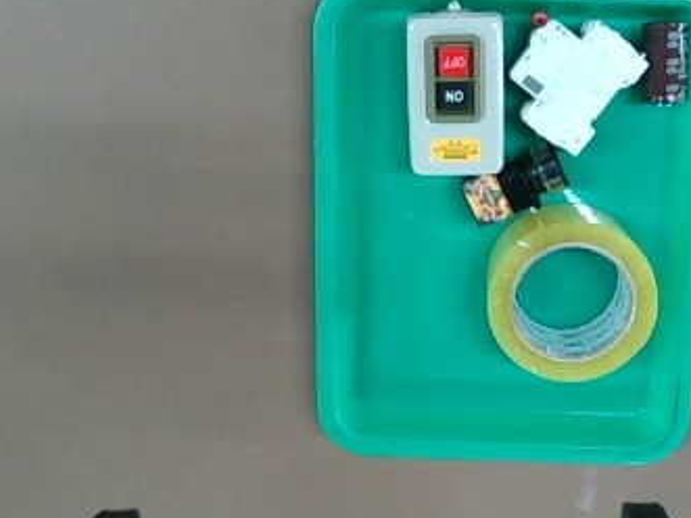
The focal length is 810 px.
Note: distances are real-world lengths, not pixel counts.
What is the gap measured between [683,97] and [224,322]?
1.159 ft

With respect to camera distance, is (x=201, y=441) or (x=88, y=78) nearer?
(x=88, y=78)

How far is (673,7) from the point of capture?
18.85 inches

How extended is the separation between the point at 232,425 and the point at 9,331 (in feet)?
0.581

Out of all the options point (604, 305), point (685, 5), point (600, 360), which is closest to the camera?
point (685, 5)

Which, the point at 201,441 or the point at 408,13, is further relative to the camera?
the point at 201,441

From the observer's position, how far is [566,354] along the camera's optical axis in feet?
1.754

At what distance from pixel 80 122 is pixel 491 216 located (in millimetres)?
288

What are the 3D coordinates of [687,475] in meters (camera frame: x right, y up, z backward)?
(0.259, -0.164, -0.593)

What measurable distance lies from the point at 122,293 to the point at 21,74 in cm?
16.5

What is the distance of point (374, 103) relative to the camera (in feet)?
1.763

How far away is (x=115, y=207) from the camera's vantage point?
0.586m

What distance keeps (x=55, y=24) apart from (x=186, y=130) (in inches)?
4.31

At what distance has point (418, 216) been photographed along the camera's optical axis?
21.96 inches

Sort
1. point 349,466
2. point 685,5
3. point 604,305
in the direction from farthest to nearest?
1. point 349,466
2. point 604,305
3. point 685,5

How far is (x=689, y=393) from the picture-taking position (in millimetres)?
544

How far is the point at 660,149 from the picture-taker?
521 millimetres

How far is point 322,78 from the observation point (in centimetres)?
51.3

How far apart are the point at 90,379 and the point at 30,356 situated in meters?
0.047

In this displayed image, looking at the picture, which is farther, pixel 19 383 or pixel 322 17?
pixel 19 383

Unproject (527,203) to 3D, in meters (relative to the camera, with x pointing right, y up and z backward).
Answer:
(0.118, 0.036, -0.515)

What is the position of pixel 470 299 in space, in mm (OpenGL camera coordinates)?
(90, -29, -572)

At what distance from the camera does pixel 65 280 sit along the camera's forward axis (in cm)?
60.9
